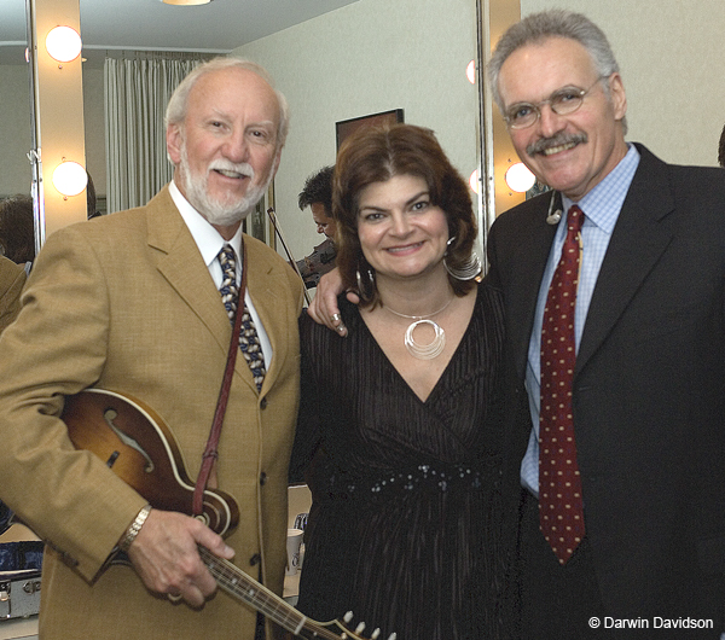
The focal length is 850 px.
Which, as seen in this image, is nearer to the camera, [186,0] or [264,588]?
[264,588]

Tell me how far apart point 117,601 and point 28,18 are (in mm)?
2065

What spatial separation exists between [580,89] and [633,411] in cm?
65

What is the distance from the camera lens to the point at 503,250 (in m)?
2.01

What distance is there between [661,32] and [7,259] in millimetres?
2582

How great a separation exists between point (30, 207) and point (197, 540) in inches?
68.2

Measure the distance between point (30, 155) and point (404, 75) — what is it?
150 cm

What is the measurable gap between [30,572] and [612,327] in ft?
5.07

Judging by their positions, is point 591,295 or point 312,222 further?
point 312,222

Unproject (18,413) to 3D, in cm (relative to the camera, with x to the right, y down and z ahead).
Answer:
(-56, 15, 140)

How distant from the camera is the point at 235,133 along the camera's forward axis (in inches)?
69.1

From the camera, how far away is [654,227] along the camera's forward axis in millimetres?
1593

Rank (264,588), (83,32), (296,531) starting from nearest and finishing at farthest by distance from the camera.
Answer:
(264,588), (296,531), (83,32)

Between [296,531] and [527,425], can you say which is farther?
[296,531]

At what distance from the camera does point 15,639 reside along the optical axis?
201cm

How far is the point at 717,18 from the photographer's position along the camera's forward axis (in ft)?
10.7

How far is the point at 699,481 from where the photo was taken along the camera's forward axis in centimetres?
154

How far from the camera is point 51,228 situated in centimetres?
277

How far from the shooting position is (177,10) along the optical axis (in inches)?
121

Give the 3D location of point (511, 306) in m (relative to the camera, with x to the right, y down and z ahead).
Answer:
(0.32, -0.03, 1.80)

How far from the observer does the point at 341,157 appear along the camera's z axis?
1.84 m

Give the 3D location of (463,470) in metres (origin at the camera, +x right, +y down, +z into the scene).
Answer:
(0.20, 0.30, 1.71)

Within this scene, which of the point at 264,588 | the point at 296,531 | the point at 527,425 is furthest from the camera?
the point at 296,531
